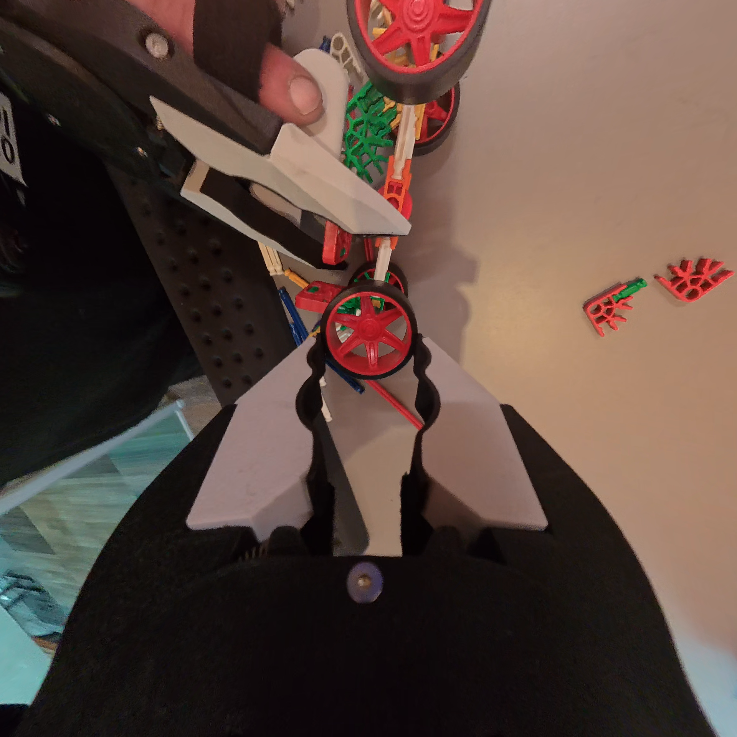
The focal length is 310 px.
- Which has the lower depth value, point (x=436, y=167) or point (x=41, y=546)?
A. point (x=41, y=546)
B. point (x=436, y=167)
- B
- How far away does point (x=595, y=194) sit from the point where this was shot?
A. 185.0 cm
B. 38.7 cm
C. 84.6 cm
D. 17.7 cm
- D
- I'd like the distance from the camera to point (x=437, y=511).
A. 22.9 cm
B. 12.7 cm
C. 41.2 cm
D. 7.1 cm
- D
- What distance separates point (x=565, y=533) from the camera?
A. 12.8 cm
B. 6.0 cm
- B
- Compare the depth of point (x=488, y=96) and point (x=4, y=501). Which is farther?
A. point (x=488, y=96)
B. point (x=4, y=501)
- B
- I want to know how far point (x=41, y=546) is from point (x=595, y=194).
A. 778.8 cm
B. 490.4 cm
- B
- What's the straight distance from point (x=488, y=96) over to point (x=4, y=501)?
A. 179.4 cm
B. 122.3 cm
- A
